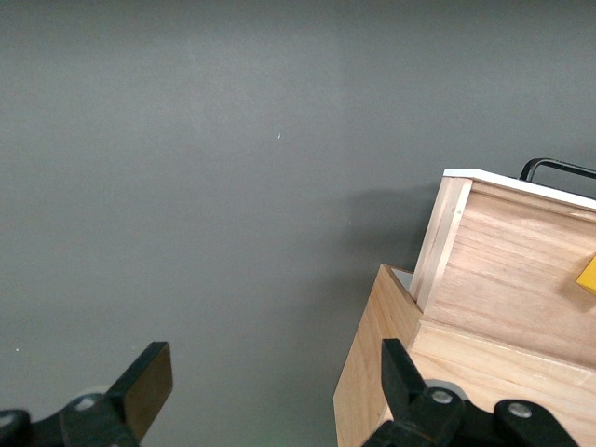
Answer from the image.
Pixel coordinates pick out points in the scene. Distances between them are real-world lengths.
Euclidean distance the spot at (296, 198) to the spot at (434, 31): 30.7 cm.
camera-to-spot at (178, 194) distance: 55.9 cm.
the spot at (398, 162) distance from lens: 54.2 cm.
